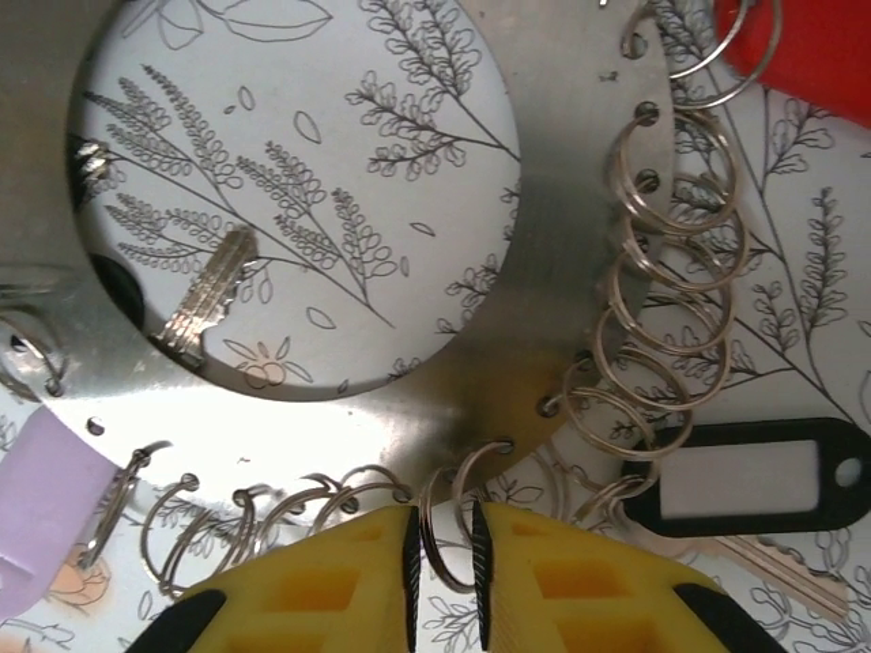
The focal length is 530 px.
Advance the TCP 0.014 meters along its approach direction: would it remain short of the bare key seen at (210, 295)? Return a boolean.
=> True
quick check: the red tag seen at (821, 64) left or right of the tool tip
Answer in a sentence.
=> With respect to the fingers, the red tag seen at (821, 64) is located on the right.
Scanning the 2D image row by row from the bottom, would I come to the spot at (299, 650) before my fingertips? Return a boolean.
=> True.
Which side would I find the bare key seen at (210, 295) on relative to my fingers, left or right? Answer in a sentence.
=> To reach the bare key seen at (210, 295), the hand has to go left.
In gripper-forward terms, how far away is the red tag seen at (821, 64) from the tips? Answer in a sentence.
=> The approach-axis offset between the TCP and the red tag seen at (821, 64) is 26 millimeters.
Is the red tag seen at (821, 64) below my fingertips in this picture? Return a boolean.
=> False.
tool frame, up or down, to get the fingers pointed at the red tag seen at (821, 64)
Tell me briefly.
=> You'd move up.
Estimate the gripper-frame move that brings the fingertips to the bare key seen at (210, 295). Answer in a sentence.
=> Go 48 millimeters to the left, 31 millimeters up and 32 millimeters forward.
